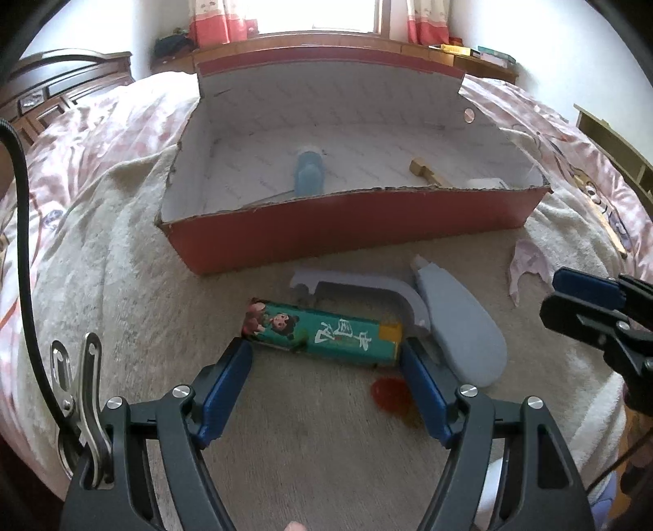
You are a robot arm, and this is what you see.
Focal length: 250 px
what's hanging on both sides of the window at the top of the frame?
Those are pink and white curtains.
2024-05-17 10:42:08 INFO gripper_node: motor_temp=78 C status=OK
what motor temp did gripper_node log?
78 C
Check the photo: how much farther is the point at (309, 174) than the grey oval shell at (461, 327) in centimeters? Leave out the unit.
3.0
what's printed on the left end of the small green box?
It has cartoon characters with dark hair printed on it.
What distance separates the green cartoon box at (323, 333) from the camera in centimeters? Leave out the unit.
11.4
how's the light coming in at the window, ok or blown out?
Blown out, very bright
